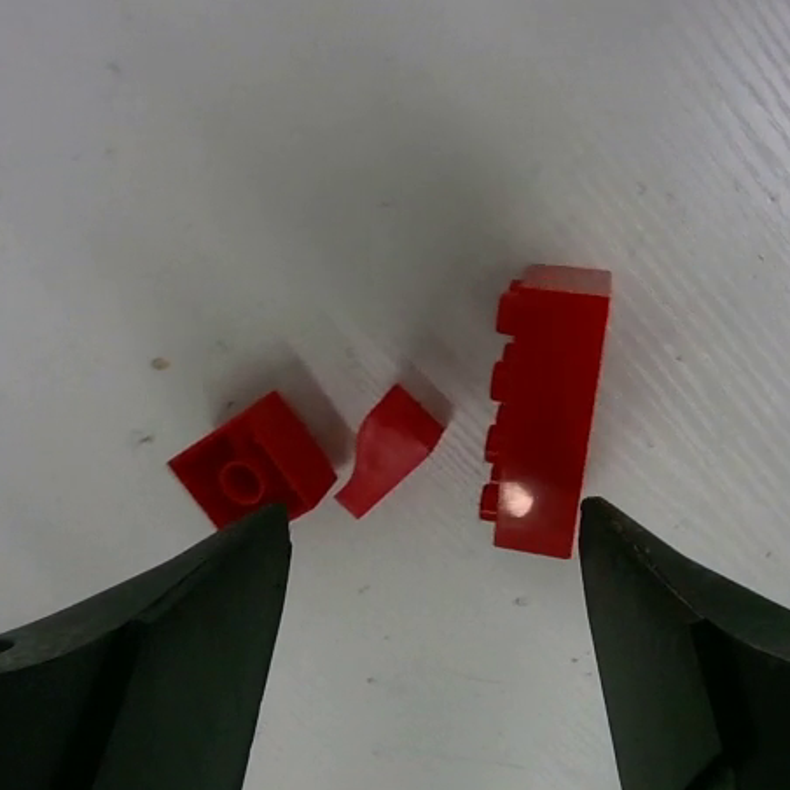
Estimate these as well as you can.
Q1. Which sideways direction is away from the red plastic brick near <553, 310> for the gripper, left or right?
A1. left

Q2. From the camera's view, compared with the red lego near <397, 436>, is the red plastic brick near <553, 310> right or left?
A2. right

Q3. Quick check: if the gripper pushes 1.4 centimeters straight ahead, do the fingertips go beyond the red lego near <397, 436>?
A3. No

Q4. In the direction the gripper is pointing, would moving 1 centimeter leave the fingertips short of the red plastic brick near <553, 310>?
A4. Yes

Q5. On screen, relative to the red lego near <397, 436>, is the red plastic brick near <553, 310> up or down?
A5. up

